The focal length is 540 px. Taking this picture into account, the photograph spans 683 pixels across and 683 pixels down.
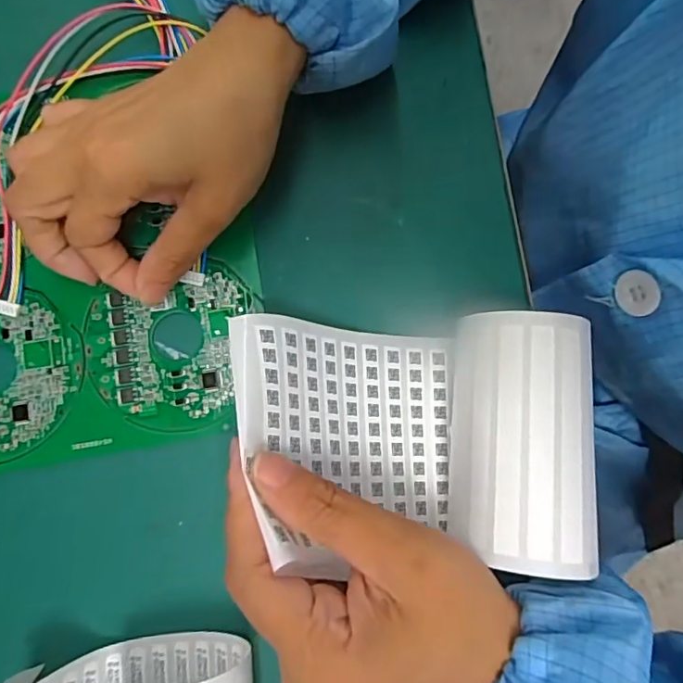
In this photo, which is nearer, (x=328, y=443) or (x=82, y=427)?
(x=328, y=443)

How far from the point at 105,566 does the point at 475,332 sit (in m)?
0.184

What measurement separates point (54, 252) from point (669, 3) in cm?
25.4

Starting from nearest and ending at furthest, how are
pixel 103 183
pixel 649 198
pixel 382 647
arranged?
pixel 382 647
pixel 103 183
pixel 649 198

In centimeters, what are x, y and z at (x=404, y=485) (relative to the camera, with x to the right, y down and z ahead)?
(2.6, 5.9, 22.9)

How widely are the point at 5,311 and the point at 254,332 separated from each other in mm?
127

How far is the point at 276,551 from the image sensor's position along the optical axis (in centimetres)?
16.0

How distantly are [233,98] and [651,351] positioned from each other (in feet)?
0.657

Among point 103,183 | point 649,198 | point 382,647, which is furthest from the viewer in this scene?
point 649,198

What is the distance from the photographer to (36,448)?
236 mm

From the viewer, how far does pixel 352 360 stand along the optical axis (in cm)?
23.0

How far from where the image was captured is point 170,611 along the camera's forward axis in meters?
0.232

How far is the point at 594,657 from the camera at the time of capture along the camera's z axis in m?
0.167

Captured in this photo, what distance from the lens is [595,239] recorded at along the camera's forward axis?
0.847ft

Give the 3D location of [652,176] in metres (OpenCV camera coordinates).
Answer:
(0.126, -0.067, 0.218)

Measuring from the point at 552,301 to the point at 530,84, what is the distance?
912 millimetres

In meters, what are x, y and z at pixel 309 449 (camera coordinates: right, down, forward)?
(-0.012, 0.039, 0.201)

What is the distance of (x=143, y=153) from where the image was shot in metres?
0.189

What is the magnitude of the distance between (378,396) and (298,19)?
6.01 inches

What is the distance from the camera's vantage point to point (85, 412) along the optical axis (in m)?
0.238

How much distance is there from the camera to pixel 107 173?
0.627 feet

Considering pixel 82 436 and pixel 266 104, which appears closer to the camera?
pixel 266 104

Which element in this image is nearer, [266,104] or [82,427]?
[266,104]
